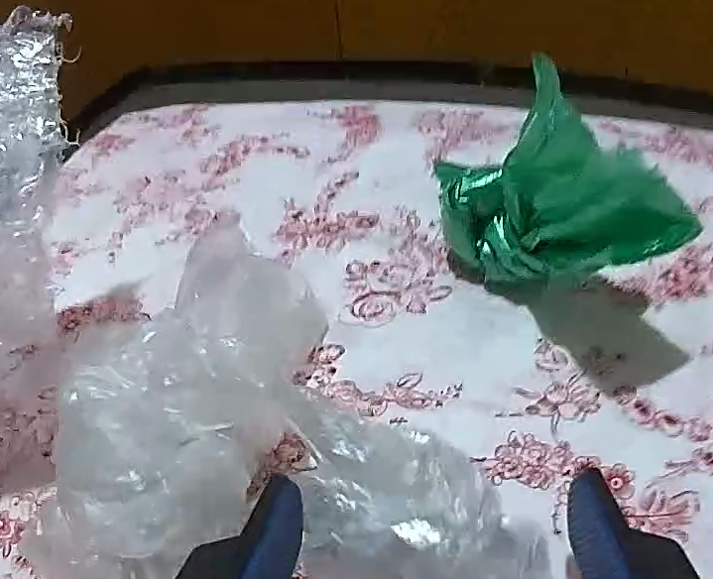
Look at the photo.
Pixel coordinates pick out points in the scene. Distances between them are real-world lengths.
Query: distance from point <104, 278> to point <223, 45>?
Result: 1668 millimetres
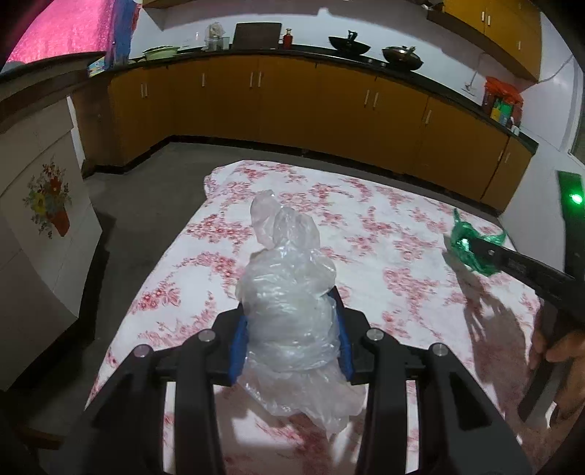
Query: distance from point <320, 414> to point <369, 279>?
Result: 137 millimetres
